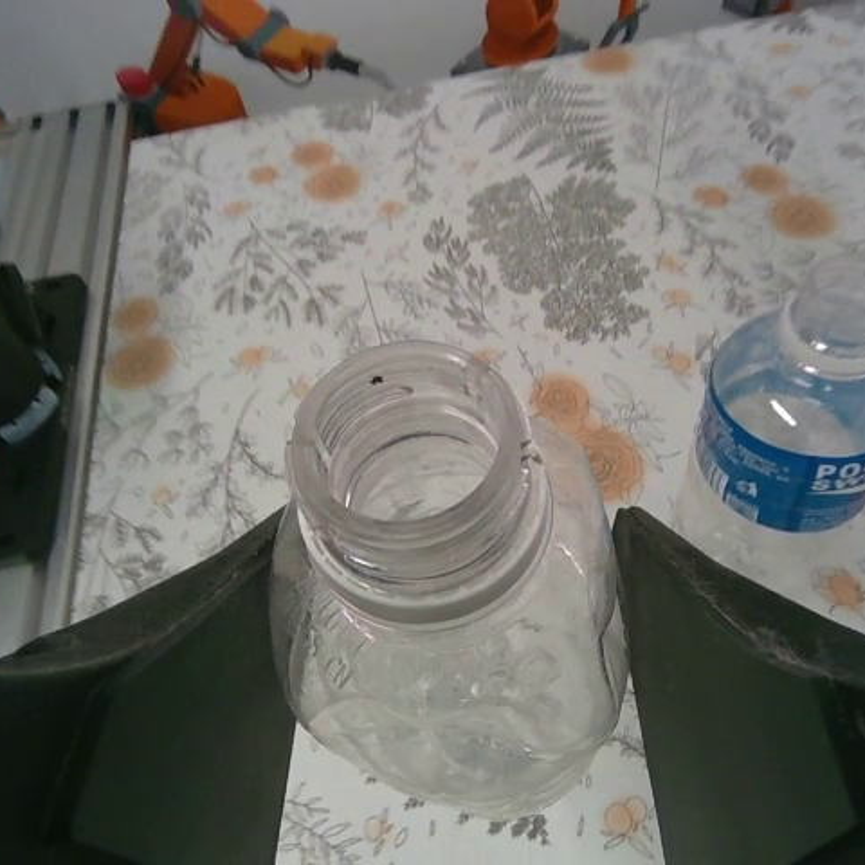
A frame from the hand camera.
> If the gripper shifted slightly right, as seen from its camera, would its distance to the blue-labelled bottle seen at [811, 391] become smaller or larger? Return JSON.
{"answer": "smaller"}
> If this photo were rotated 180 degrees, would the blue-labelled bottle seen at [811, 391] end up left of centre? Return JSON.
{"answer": "yes"}
